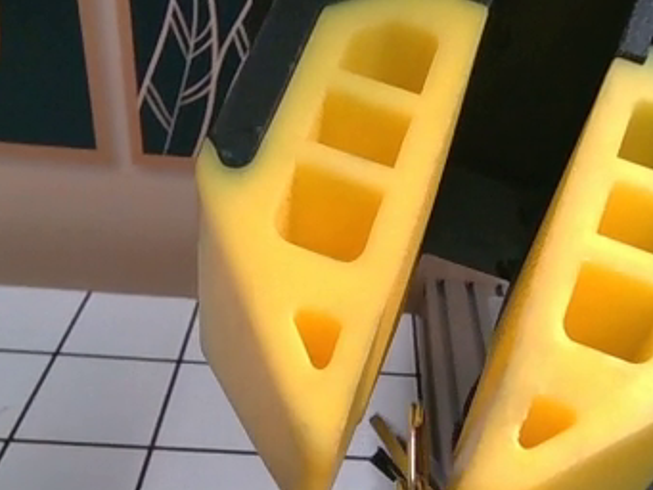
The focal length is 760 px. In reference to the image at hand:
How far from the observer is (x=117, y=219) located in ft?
2.484

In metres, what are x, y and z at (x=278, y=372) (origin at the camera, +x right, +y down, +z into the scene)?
(-0.005, 0.013, 0.078)

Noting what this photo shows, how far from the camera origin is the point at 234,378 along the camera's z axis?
0.091 meters

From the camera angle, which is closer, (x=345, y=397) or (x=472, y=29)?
(x=345, y=397)

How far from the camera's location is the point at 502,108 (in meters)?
0.131

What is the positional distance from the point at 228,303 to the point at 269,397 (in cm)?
1.2

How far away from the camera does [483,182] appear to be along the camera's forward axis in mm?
140

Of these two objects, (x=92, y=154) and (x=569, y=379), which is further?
(x=92, y=154)

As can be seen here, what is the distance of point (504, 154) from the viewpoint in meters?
0.137

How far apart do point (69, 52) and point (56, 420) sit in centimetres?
31.6

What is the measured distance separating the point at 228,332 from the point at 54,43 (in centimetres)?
66.0

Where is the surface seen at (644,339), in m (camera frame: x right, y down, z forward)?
(0.038, 0.011, 0.086)

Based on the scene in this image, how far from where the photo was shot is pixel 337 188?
0.089 m

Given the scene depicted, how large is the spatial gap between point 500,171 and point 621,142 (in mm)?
51

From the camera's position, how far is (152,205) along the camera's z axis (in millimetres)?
749

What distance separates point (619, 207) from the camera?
89 mm

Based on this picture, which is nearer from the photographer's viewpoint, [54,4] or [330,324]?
[330,324]
